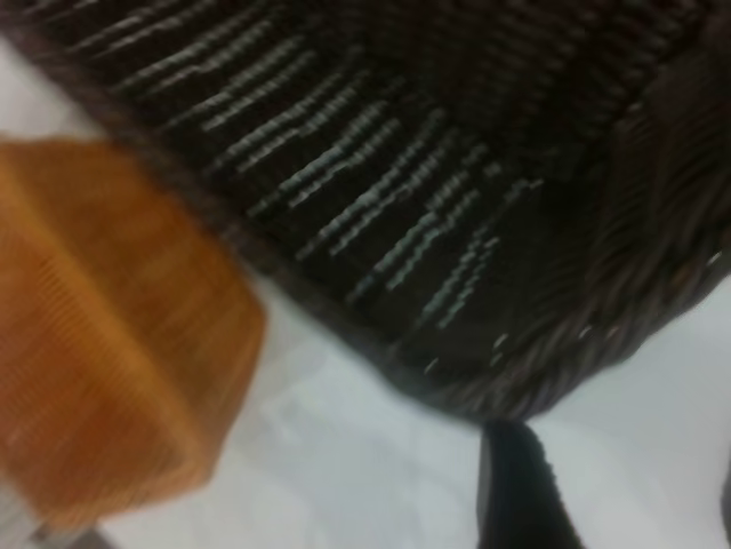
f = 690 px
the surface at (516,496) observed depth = 0.097 metres.
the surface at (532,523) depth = 0.091 metres.
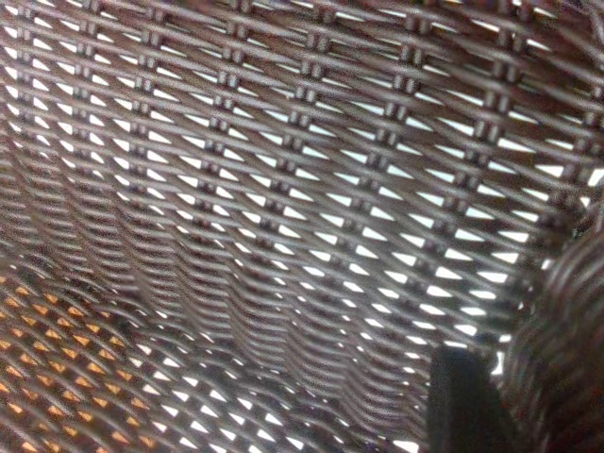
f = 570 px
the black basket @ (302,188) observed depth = 0.185 metres.
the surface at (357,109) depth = 0.168 metres.
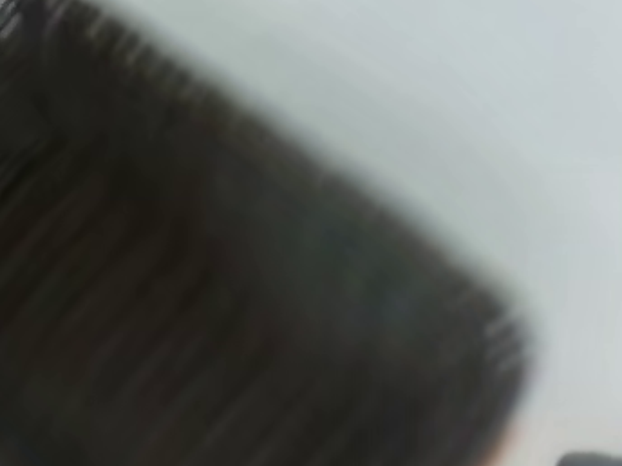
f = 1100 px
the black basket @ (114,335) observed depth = 0.539 metres.
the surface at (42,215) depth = 0.563 metres.
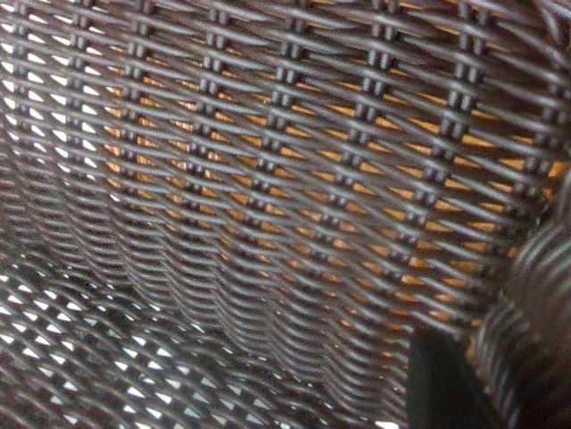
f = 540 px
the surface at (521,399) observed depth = 0.132 metres.
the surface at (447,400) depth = 0.093 metres.
